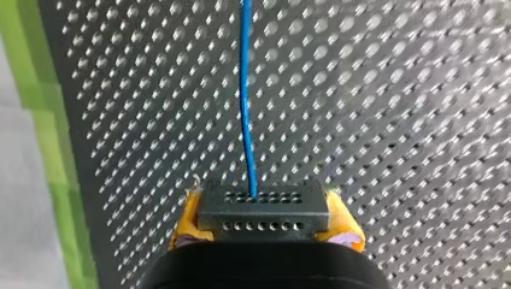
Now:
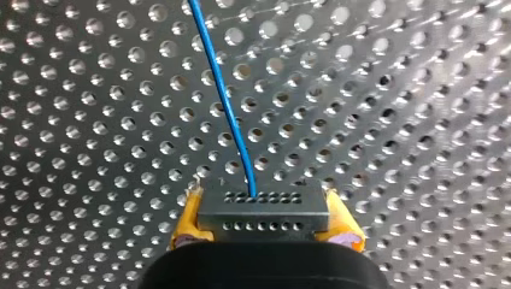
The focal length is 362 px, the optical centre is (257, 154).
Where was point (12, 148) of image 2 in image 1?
[154, 185]
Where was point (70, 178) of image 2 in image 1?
hidden
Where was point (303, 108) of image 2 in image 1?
[354, 196]
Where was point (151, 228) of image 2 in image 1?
hidden
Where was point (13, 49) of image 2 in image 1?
[173, 129]
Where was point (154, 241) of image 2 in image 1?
hidden
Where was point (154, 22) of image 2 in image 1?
[269, 130]
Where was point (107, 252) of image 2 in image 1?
hidden
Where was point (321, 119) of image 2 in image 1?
[364, 204]
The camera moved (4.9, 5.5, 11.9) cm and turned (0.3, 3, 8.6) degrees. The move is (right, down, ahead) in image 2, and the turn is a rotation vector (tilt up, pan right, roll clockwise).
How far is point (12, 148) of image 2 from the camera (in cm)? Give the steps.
In image 1: (154, 185)
Lens distortion: small
Corrected for the turn = (154, 185) rotated by (-0.3, -3, -8.6) degrees = (139, 204)
Shift in x = 139 - 12 = 127 px
Pixels from centre = 139 - 257 = -118 px
Depth = (focal length × move right - pixels from centre × move ahead) / shift = (362 × 4.9 - (-118) × 11.9) / 127 = (1773.8 - (-1404.2)) / 127 = 3178 / 127 = 25.0 cm
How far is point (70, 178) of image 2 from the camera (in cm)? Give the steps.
In image 1: hidden, so can't triangulate
Depth ≈ 25.6 cm
